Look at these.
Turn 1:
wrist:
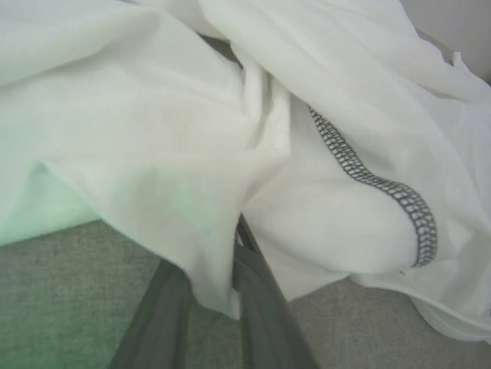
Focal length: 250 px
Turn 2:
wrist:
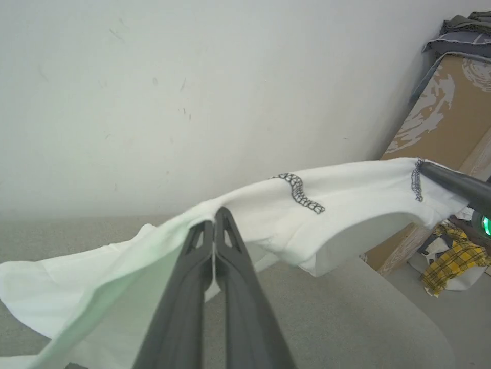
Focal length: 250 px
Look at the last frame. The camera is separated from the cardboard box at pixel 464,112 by 807 mm.
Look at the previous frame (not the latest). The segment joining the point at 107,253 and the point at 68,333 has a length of 25 mm.
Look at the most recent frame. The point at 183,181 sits 677 mm from the camera.
